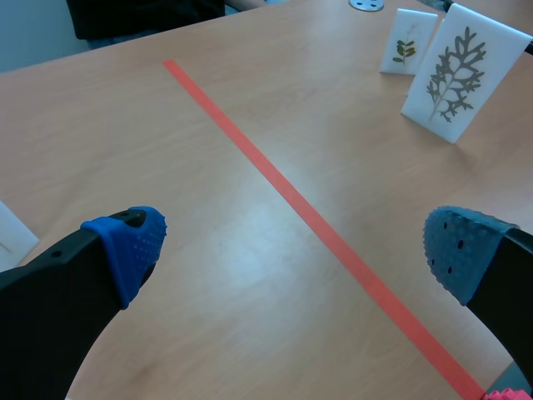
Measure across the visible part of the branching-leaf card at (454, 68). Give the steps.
Actual size ≈ 8.8 cm
Edge pixels: (426, 53), (494, 91)
Apparent size = √((494 - 426)² + (91 - 53)²) = 78 px
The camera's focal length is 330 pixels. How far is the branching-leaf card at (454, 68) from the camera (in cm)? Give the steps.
Depth = focal length · actual size / apparent size = 330 · 8.8 / 78 = 37.2 cm
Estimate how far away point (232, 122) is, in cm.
42.8
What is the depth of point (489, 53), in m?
0.347
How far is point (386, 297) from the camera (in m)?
0.307
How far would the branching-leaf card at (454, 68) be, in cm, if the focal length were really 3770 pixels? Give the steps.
Depth = focal length · actual size / apparent size = 3770 · 8.8 / 78 = 425.3 cm
